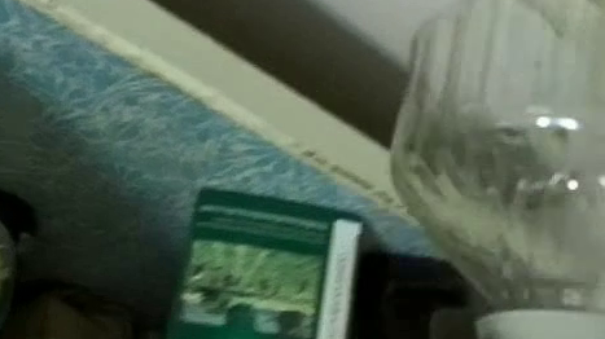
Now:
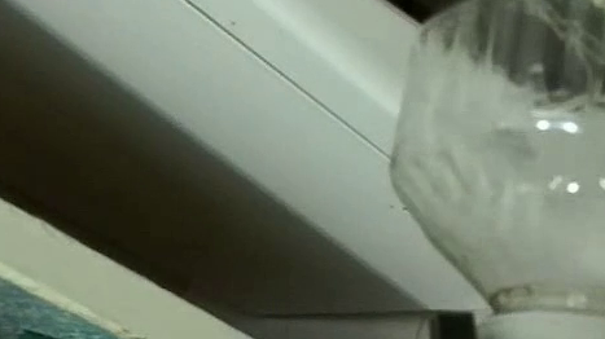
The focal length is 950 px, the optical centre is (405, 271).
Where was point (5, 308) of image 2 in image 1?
[185, 151]
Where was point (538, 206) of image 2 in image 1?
moved
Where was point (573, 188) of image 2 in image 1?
moved
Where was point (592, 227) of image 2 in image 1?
moved
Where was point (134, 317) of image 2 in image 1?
[302, 134]
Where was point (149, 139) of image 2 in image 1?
[275, 25]
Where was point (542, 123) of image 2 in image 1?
moved
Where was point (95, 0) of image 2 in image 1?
out of view
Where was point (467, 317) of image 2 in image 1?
on the gripper
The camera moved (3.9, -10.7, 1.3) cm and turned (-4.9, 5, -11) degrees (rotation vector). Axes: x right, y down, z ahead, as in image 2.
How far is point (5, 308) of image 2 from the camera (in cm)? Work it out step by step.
Match in image 1: (185, 151)
Lens distortion: small
With the camera's turn undone = (185, 151) rotated by (4.9, -5, 11) degrees = (128, 14)
Disparity in y = 14 − 308 = -294 px
Pixels from centre = 14 − 271 = -257 px
Depth = (focal length × move down − pixels from centre × move ahead) / disparity = (950 × (-10.7) − (-257) × 1.3) / (-294) = (-10165 − (-334.1)) / (-294) = -9830.9 / (-294) = 33.4 cm
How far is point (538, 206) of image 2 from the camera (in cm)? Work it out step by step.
Match in image 1: it moved, so can't triangulate
Depth by eye ≈ 15.4 cm
